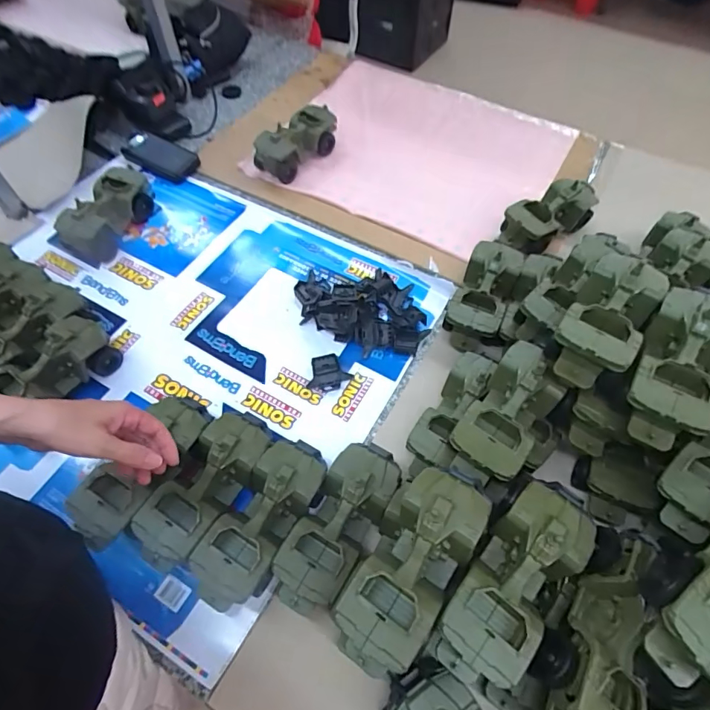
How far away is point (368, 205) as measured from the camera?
87.0 centimetres

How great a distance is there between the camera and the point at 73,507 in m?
0.506

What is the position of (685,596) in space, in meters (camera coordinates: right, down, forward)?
(0.249, 0.182, 0.346)

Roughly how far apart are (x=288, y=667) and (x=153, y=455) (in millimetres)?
273

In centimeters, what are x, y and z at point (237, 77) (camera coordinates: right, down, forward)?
(-27.5, -64.7, 106.8)

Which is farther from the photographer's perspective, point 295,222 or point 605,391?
point 295,222

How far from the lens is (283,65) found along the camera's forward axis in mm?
1088

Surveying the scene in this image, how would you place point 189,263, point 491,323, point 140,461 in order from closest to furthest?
point 140,461
point 491,323
point 189,263

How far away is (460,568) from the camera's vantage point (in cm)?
44.6

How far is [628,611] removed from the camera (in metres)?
0.419

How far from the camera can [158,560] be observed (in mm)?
515

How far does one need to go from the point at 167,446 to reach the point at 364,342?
0.331 m

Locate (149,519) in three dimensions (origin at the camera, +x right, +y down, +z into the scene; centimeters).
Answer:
(-22.9, 18.2, 51.0)

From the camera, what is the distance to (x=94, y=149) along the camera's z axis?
0.936 metres

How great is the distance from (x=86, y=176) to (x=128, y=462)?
74.4 cm

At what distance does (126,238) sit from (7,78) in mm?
622

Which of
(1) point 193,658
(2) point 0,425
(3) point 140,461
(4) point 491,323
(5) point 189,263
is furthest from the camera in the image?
(5) point 189,263

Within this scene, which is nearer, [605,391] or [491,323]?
[605,391]

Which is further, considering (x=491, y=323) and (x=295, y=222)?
(x=295, y=222)

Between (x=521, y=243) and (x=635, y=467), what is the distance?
385 mm

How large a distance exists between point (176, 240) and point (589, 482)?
74.4 centimetres

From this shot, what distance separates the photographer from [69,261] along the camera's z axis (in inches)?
30.02

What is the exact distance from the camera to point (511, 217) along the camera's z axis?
751 millimetres
